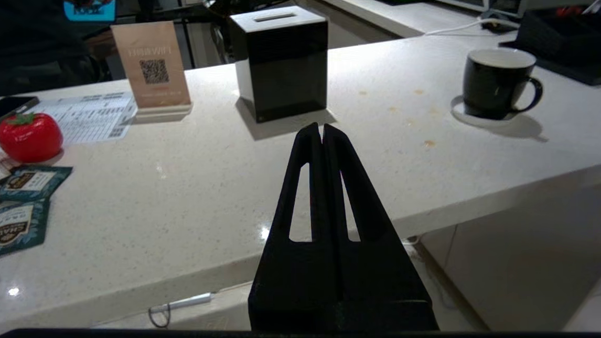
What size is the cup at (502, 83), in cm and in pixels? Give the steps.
Real span ≈ 11.3 cm
Opposite edges: (502, 48), (502, 118)
Apparent span = 118 - 48 = 70 px
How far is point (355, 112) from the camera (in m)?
0.619
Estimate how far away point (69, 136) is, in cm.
60.0
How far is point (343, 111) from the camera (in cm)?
62.6
